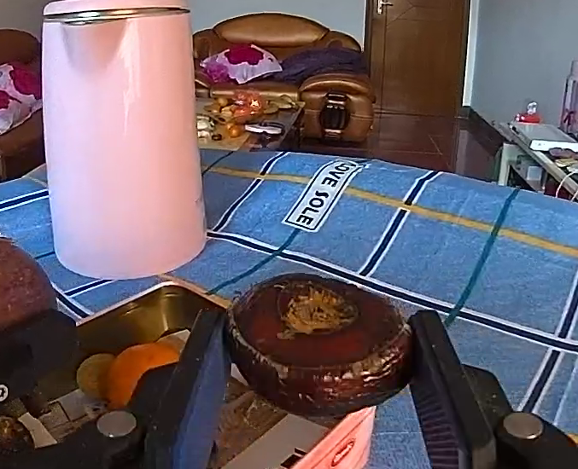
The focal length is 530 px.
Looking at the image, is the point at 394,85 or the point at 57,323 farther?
the point at 394,85

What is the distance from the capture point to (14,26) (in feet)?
10.66

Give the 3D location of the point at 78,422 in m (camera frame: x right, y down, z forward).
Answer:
(-0.114, 0.103, 0.255)

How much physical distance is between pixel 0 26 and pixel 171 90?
3610mm

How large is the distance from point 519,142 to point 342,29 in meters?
2.40

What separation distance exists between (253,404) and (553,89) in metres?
2.83

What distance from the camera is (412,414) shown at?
0.27m

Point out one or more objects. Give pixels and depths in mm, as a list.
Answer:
- flat dark fruit (319,352): 105 mm

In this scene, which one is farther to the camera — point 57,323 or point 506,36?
point 506,36

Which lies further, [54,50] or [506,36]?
[506,36]

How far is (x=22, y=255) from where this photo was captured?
0.16 meters

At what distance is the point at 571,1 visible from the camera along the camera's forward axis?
2203 millimetres

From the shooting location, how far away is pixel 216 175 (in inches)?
21.06

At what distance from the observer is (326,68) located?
3459 millimetres

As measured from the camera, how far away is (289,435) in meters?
0.26

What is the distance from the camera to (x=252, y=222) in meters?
0.47

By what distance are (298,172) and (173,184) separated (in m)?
0.13

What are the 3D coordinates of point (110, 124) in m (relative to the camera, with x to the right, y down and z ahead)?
(-0.129, -0.077, 0.357)
